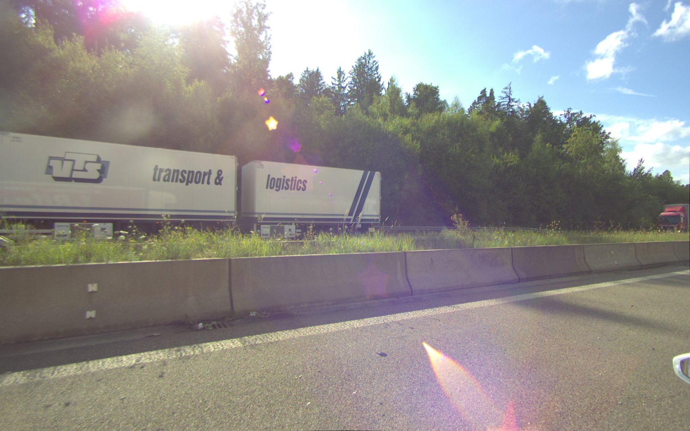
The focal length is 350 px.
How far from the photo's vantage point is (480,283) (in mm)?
8181

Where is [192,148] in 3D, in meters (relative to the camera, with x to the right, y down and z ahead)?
(-10.35, -4.46, 23.67)

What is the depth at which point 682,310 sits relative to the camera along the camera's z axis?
6.01m

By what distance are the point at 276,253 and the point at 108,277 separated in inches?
97.6

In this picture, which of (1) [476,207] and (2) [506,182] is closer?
(1) [476,207]

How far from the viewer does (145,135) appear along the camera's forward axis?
22.9 m

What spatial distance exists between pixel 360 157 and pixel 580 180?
37.9m

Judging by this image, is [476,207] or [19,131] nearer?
[19,131]

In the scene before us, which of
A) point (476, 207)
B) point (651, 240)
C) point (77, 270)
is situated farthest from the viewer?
point (476, 207)

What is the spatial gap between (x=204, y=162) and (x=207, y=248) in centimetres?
1103

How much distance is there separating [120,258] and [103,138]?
21.4 m

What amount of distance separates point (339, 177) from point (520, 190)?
3385 centimetres

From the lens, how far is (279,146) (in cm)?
2746

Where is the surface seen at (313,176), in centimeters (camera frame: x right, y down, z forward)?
(-181, -213, 1863)

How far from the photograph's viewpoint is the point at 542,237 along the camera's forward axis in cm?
1035

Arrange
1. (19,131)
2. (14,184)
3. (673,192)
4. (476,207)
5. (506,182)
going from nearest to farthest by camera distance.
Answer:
(14,184), (19,131), (476,207), (506,182), (673,192)

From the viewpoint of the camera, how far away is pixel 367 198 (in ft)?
67.0

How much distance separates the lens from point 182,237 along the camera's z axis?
5533 millimetres

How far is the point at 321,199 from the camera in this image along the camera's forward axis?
1890 centimetres

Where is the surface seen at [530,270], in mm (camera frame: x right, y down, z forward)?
(4838, 1322, 9335)

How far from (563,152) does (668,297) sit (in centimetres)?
5402

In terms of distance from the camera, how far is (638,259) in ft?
41.6

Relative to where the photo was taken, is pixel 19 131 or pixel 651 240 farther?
pixel 19 131
